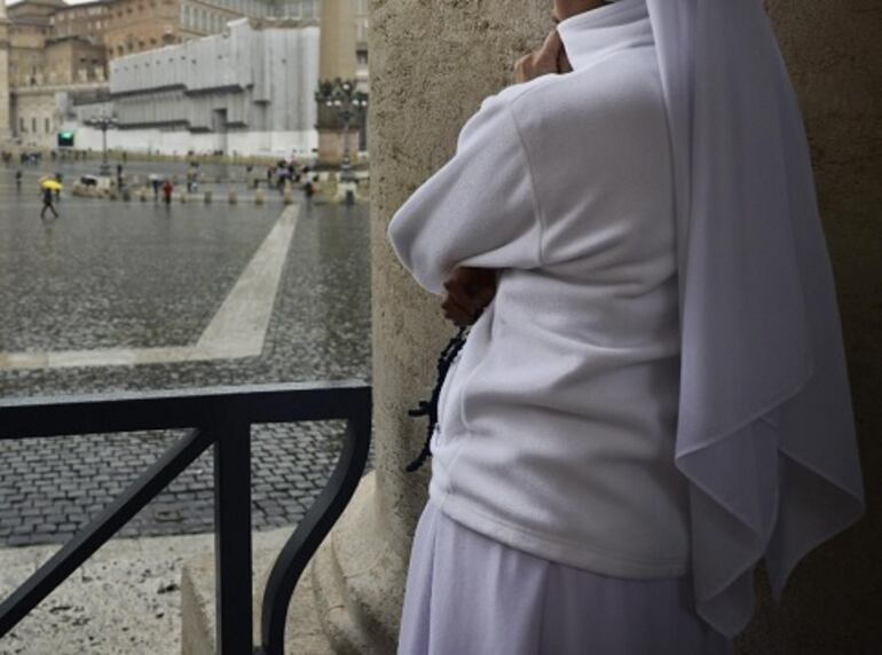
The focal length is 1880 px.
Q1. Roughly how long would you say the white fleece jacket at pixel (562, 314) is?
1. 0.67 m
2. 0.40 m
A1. 1

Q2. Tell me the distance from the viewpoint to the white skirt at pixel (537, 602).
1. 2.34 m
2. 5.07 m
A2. 1

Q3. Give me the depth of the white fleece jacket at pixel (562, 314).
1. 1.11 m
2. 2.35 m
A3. 2

